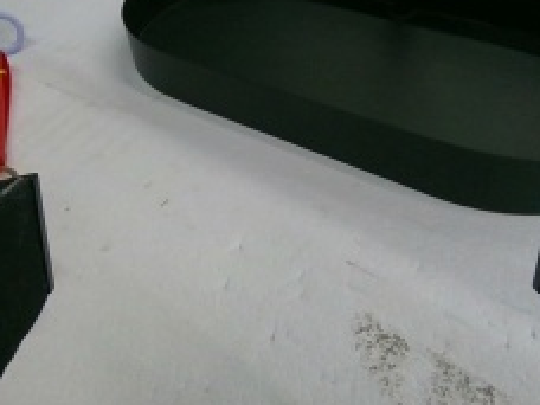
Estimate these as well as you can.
The difference in camera distance, the point at (145, 60) minus the point at (408, 228), is 6.4 cm.
Out of the point at (216, 311) and the point at (479, 27), closest to the camera is the point at (216, 311).
The camera is separated from the black oval tray located at (328, 126) by 23.0 cm.
The scene depth at the point at (242, 58) is 30.7 cm.
